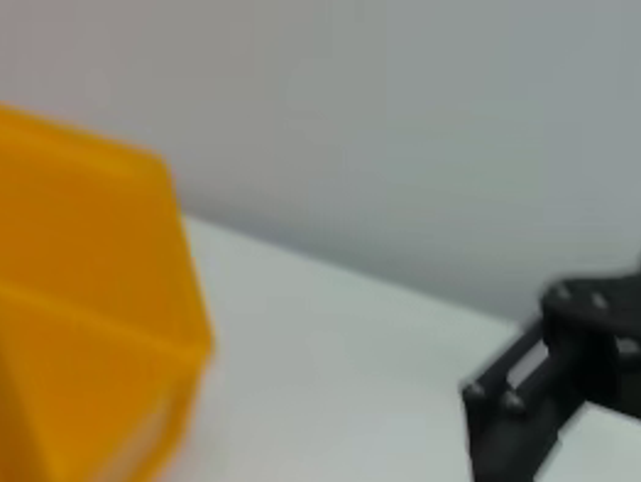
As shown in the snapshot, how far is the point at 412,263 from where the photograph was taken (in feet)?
2.776

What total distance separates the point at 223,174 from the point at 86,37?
4.26 inches

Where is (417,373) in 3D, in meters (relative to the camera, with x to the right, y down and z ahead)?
(0.046, 0.063, 0.705)

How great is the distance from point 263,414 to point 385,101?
10.11 inches

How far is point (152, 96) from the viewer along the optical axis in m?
0.844

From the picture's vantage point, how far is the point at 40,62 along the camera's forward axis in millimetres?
850

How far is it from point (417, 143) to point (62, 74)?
0.205m

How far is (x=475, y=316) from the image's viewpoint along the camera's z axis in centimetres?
80.0

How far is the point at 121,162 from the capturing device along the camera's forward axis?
49.6 cm

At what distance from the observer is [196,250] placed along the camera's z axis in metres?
0.790

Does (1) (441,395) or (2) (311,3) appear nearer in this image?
(1) (441,395)

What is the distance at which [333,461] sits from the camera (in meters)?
0.598

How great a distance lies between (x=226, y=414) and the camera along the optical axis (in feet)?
2.017

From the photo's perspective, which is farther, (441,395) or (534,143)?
(534,143)

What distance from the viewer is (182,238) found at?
0.507 metres

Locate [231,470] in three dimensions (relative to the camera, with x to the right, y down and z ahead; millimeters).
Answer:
(-34, 88, 570)

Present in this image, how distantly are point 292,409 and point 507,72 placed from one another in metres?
0.265

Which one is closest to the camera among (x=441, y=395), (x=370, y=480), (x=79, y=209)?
(x=79, y=209)

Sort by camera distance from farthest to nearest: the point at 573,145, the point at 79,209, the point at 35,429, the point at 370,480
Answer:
the point at 573,145 > the point at 370,480 > the point at 79,209 > the point at 35,429

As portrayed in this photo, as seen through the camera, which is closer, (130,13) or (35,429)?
(35,429)

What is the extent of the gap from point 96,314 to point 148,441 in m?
0.055

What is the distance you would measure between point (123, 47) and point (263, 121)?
0.088m

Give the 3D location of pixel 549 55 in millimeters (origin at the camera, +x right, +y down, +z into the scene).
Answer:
(124, -101, 802)
